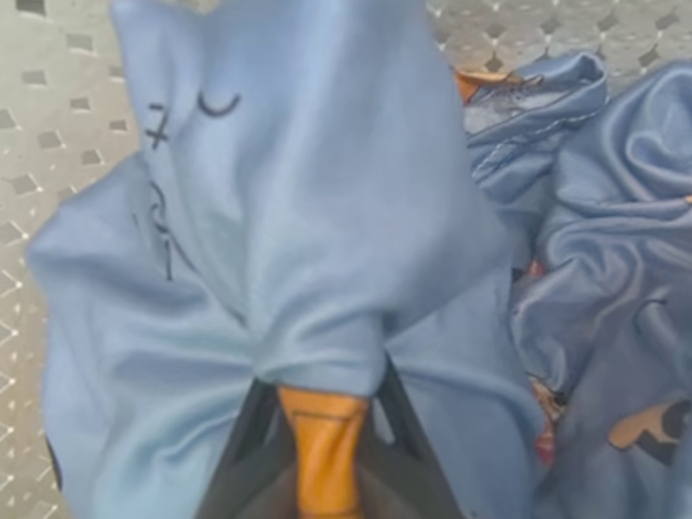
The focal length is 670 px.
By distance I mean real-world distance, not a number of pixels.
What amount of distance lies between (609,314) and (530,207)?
0.112 feet

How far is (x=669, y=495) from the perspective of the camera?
0.373ft

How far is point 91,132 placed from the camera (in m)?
0.15

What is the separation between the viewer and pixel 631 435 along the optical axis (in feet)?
0.42

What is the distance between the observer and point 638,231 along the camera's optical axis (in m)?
0.15

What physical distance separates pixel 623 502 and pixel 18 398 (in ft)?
0.45

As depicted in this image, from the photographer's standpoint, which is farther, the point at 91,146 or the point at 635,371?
the point at 91,146

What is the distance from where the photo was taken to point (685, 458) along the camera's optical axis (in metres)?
0.11

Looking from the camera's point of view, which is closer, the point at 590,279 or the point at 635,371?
the point at 635,371

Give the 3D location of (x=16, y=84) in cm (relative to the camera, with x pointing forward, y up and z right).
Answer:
(13.1, 3.5, -6.5)

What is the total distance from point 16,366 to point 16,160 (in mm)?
51

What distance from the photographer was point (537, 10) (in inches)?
5.66

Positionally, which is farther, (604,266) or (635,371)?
(604,266)

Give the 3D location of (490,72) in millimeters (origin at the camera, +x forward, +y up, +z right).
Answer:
(169, 46, 35)

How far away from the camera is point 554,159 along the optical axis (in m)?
0.17

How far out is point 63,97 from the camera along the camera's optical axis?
139 millimetres

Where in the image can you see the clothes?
(291, 192)
